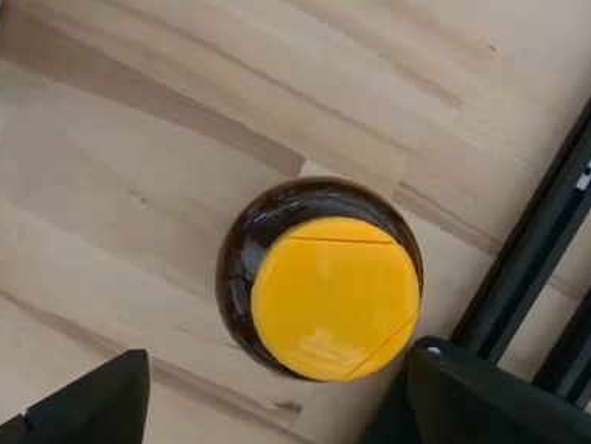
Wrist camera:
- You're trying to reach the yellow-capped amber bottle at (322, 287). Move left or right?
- Right
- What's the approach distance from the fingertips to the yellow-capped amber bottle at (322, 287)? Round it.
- 0.04 m
